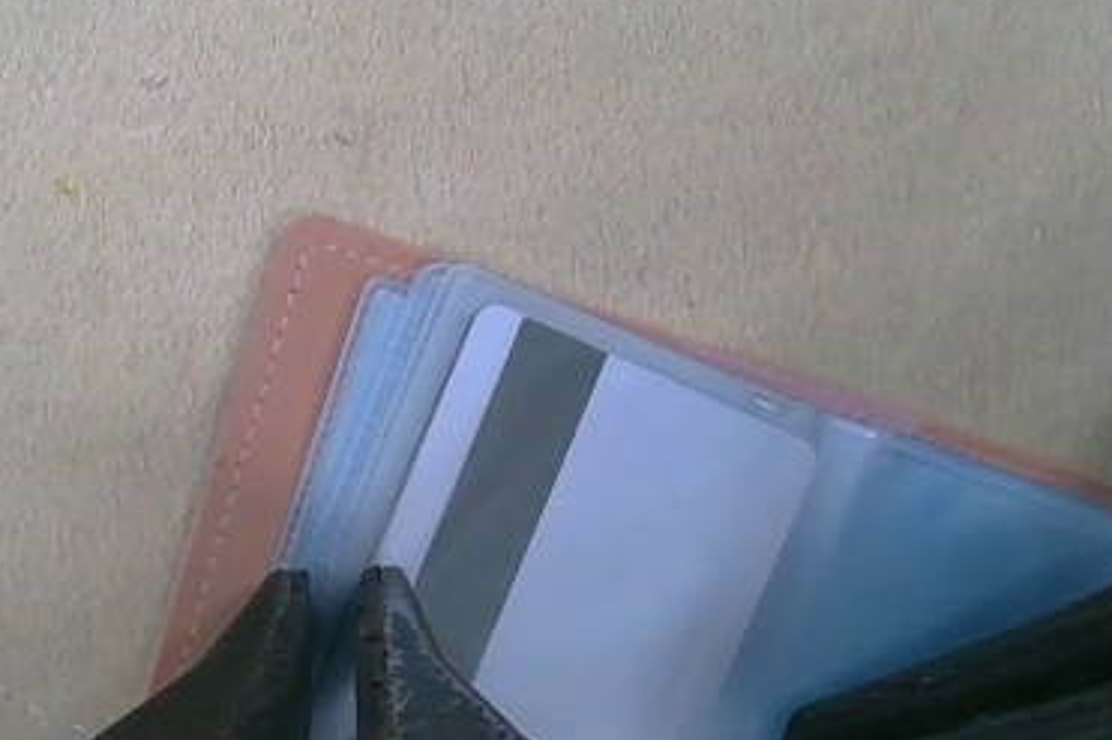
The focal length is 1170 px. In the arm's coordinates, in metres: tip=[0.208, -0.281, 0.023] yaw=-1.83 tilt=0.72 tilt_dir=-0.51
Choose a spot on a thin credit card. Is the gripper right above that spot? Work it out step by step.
Thin credit card: at (594, 516)
Spot straight below the gripper: (319, 569)
Offset right in the picture ≈ 0.037 m
Offset up in the picture ≈ 0.008 m
Picture right, in the arm's axes = (cos(yaw), sin(yaw)) = (cos(-1.83), sin(-1.83)) = (-0.256, -0.967)
Picture up, in the arm's axes = (-sin(yaw), cos(yaw)) = (0.967, -0.256)
Move = offset right × picture right + offset up × picture up = 0.037 × (-0.256, -0.967) + 0.008 × (0.967, -0.256) = (-0.002, -0.038) m
Target = tip + move = (0.208, -0.281) + (-0.002, -0.038) = (0.206, -0.319) m
Distance to move = √((-0.002)² + (-0.038)²) = 0.038 m
Lined up (within 0.02 m)? 0.038 ≥ 0.02, so no
